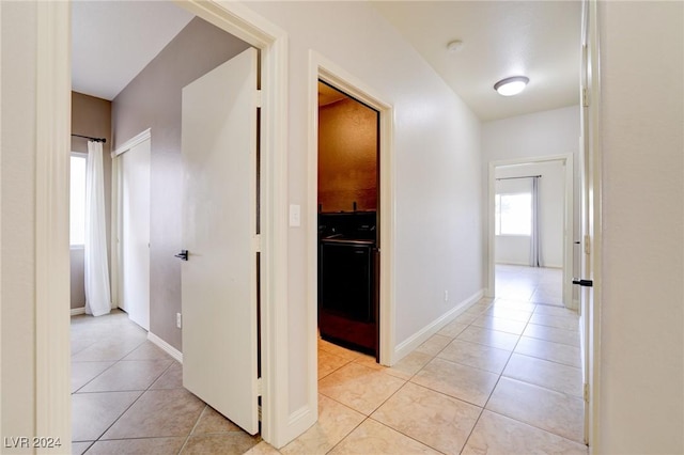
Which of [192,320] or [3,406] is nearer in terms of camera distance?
[3,406]

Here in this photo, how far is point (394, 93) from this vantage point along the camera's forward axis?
2420 mm

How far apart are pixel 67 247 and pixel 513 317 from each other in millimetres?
4161

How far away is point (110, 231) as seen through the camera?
12.6 ft

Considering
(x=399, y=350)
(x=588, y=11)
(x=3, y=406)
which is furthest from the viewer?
(x=399, y=350)

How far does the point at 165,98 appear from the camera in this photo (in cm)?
260

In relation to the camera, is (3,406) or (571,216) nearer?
(3,406)

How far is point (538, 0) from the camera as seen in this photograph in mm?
2100

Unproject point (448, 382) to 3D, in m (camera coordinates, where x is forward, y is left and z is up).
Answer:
(2.11, -0.78, -1.14)

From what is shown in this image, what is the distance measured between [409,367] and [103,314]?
12.5 ft

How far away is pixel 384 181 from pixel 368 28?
3.71ft

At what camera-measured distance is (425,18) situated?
2.30m

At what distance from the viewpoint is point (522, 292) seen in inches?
194

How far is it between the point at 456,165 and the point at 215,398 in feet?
11.6

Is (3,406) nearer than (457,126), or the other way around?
(3,406)

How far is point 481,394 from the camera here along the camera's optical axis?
196cm

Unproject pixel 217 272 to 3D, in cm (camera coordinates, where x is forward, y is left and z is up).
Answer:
(170, 74, -27)

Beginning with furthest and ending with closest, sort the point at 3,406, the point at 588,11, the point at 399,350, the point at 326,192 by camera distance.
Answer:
the point at 326,192
the point at 399,350
the point at 588,11
the point at 3,406

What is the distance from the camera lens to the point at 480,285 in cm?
452

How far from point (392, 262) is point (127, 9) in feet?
9.18

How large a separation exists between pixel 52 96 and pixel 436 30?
2652 mm

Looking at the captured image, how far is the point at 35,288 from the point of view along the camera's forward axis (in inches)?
31.8

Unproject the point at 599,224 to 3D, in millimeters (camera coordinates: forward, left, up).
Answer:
(1032, -924, 10)
